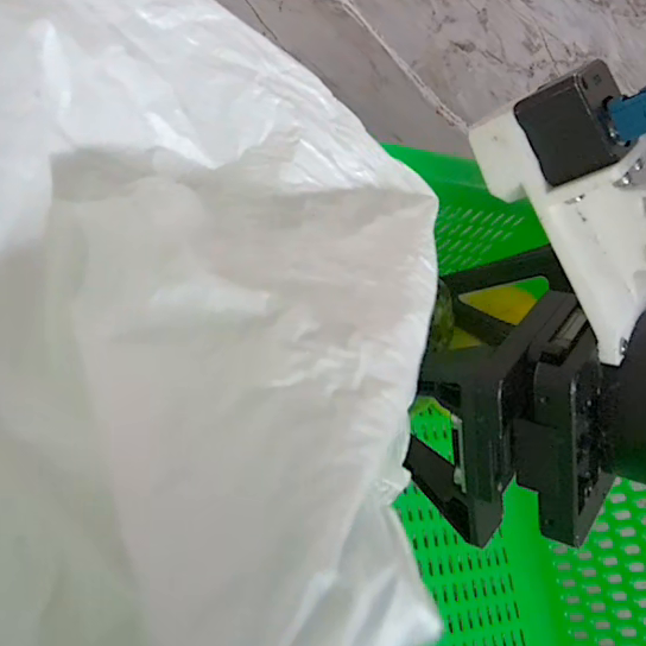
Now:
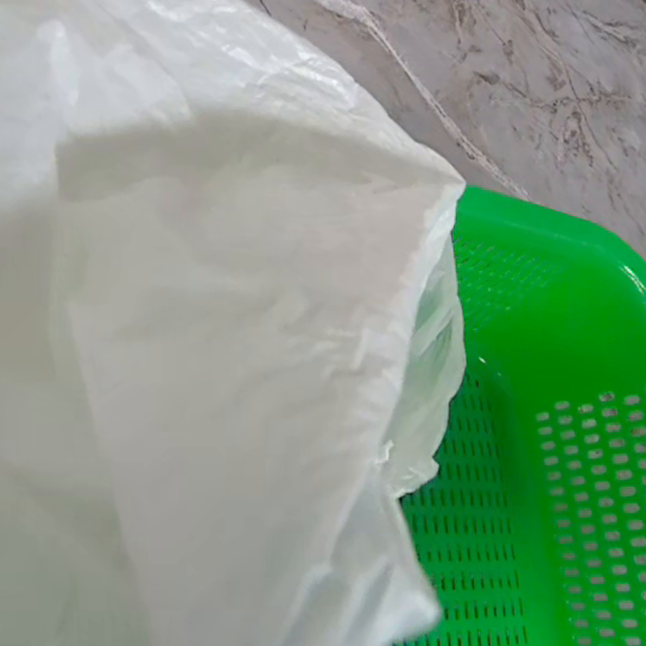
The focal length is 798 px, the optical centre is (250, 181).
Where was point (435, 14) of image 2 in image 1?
out of view
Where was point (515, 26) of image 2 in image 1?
out of view
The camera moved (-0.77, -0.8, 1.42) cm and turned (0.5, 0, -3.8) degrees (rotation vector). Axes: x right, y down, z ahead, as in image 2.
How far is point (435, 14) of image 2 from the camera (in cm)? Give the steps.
Same point in image 1: out of view, so can't triangulate
Estimated depth ≈ 55.9 cm
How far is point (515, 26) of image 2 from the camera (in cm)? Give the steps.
Same point in image 1: out of view, so can't triangulate
Estimated depth ≈ 61.2 cm
